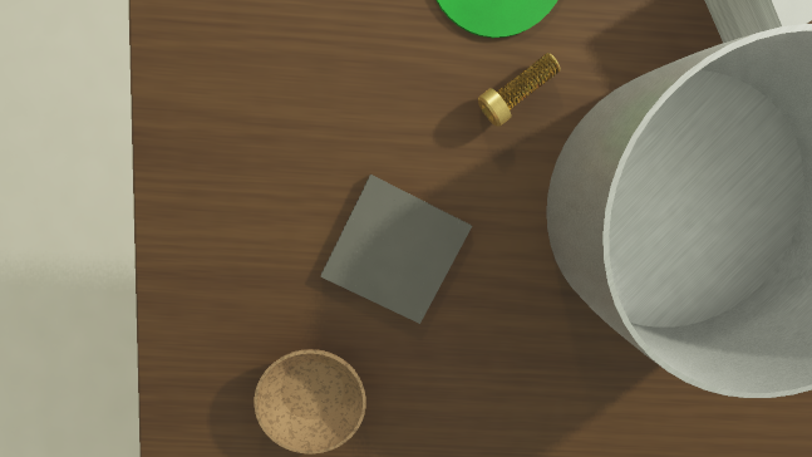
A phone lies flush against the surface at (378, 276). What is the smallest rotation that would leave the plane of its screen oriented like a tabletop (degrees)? 0
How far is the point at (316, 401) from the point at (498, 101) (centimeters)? 25.5
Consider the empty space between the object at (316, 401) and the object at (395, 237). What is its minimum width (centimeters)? 4.6
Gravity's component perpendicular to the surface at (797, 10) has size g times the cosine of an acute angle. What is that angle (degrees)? 0
